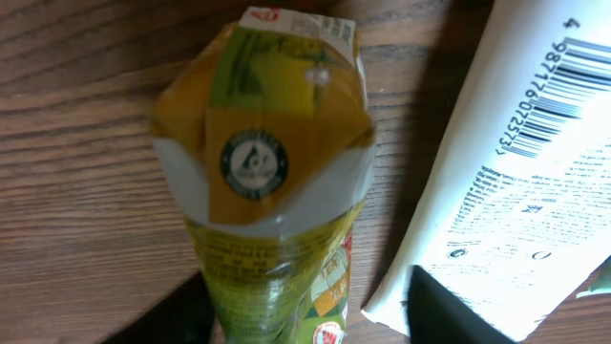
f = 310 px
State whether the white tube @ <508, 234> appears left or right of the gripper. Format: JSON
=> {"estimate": "right"}
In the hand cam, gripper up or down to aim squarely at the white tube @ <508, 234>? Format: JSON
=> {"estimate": "up"}
